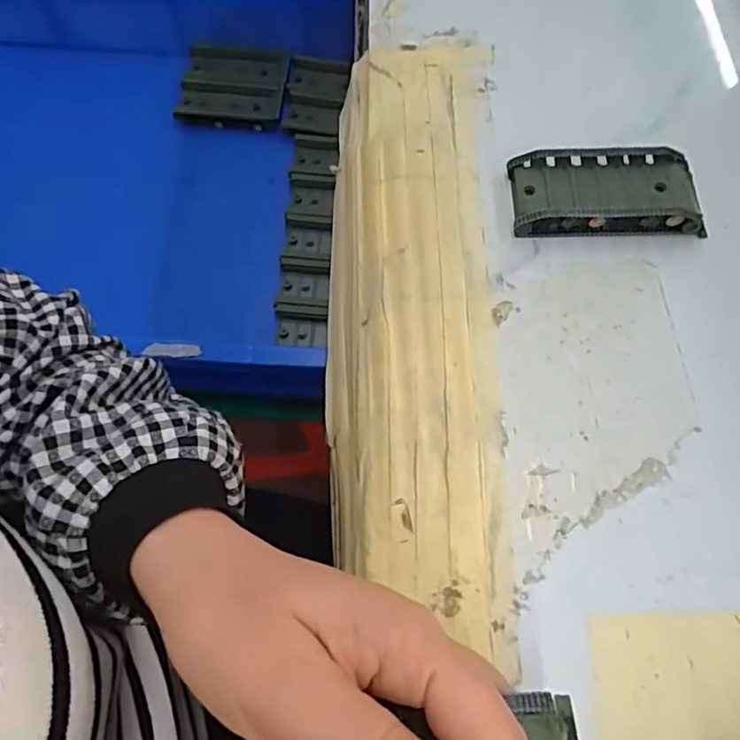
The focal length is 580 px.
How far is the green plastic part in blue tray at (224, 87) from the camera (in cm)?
55.4
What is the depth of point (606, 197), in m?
0.289
